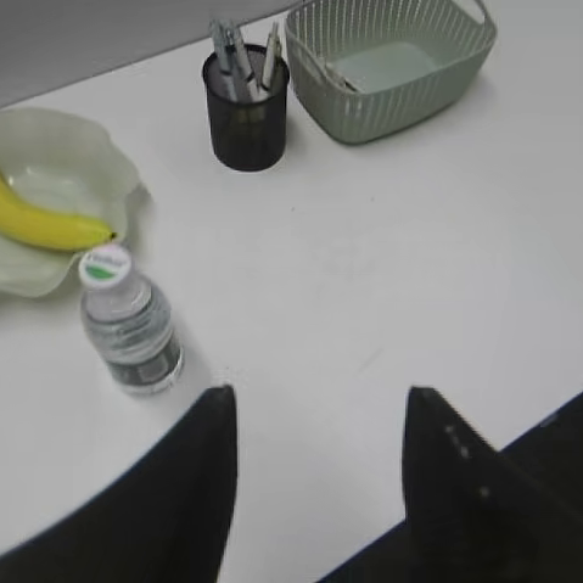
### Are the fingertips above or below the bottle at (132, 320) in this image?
below

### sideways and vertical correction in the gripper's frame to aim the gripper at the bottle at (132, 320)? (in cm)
left 11.9cm, then down 9.7cm

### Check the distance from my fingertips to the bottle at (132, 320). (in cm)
29.8cm

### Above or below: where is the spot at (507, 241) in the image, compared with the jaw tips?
above

